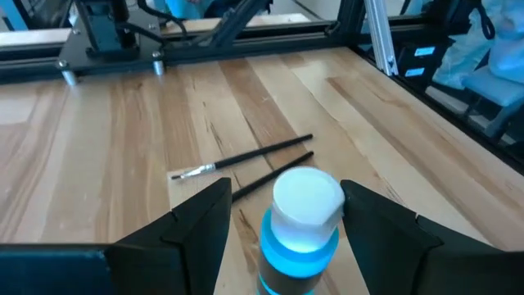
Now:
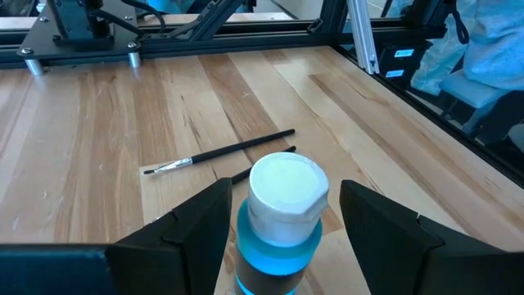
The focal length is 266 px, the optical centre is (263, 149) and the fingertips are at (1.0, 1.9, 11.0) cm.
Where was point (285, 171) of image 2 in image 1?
[305, 186]
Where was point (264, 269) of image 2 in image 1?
[286, 271]
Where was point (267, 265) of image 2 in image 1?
[289, 269]
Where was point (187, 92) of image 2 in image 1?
[209, 98]
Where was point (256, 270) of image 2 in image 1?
[280, 273]
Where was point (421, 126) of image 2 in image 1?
[440, 128]
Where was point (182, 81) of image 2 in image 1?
[204, 87]
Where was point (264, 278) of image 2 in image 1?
[286, 279]
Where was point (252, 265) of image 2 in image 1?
[276, 268]
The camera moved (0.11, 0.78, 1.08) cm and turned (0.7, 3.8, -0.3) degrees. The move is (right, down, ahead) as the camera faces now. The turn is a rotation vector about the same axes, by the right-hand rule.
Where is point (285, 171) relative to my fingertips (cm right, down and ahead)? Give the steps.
Same point in image 1: (305, 186)
Lens distortion: small
Without the rotation = (305, 186) rotated by (-0.7, -3.8, 0.3) degrees = (287, 189)
Parallax in y = 189 − 171 = 18 px
Pixels from centre = 189 − 149 = 40 px
Depth = (focal length × move down − pixels from centre × move ahead) / parallax = (266 × 0.78 − 40 × 1.08) / 18 = (207.48 − 43.2) / 18 = 164.28 / 18 = 9.1 cm
Right of the camera = (x − centre x) × depth / focal length = (285 − 263) × 9.1 / 266 = 0.8 cm
Down from the camera = (y − centre y) × depth / focal length = (171 − 149) × 9.1 / 266 = 0.8 cm
From the fingertips = (right, down, depth) − fingertips = (0.8, 0.8, 9.1) − (1.0, 1.9, 11.0) = (-0.2, -1.1, -1.9) cm
Between the fingers? maybe
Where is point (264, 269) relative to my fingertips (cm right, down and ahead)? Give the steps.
Same point in image 1: (286, 271)
Lens distortion: small
Without the rotation = (286, 271) rotated by (-0.7, -3.8, 0.3) degrees = (268, 275)
Parallax in y = 275 − 269 = 6 px, too small to triangulate
Depth by eye ≈ 9.1 cm
Right of the camera = (x − centre x) × depth / focal length = (264 − 263) × 9.1 / 266 = 0.0 cm
Down from the camera = (y − centre y) × depth / focal length = (269 − 149) × 9.1 / 266 = 4.1 cm
From the fingertips = (right, down, depth) − fingertips = (0.0, 4.1, 9.1) − (1.0, 1.9, 11.0) = (-1.0, 2.2, -1.9) cm
Between the fingers? maybe
